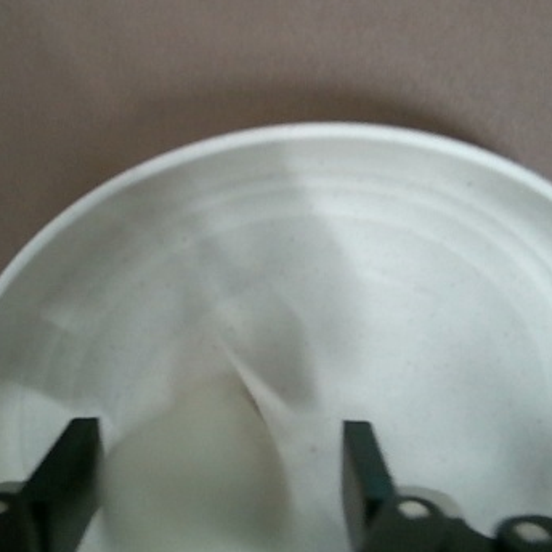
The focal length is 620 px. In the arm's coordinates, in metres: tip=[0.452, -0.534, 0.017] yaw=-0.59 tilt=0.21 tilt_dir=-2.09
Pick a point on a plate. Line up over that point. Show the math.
Plate: at (390, 278)
Where the gripper would land: (221, 448)
Gap right in the image ≈ 0.045 m
Gap up in the image ≈ 0.049 m
Image right, in the arm's axes = (cos(yaw), sin(yaw)) = (cos(-0.59), sin(-0.59)) = (0.831, -0.556)
Image up, in the arm's axes = (-sin(yaw), cos(yaw)) = (0.556, 0.831)
Move = gap right · image right + gap up · image up = 0.045 · (0.831, -0.556) + 0.049 · (0.556, 0.831) = (0.065, 0.016) m
Target = tip + move = (0.452, -0.534) + (0.065, 0.016) = (0.517, -0.518) m
Distance to move = √(0.065² + 0.016²) = 0.067 m
Lined up to begin with (within 0.02 m)? 0.067 ≥ 0.02, so no
